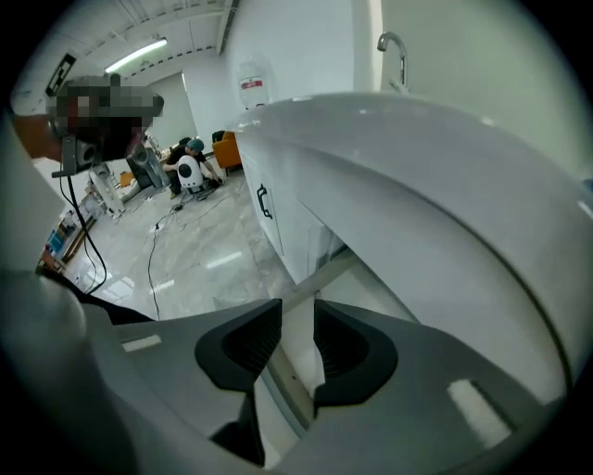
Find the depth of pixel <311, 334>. around 22.9 centimetres
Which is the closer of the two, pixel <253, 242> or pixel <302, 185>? pixel <302, 185>
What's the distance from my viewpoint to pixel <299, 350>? around 21.7 centimetres
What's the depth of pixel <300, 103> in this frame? around 10.3 centimetres
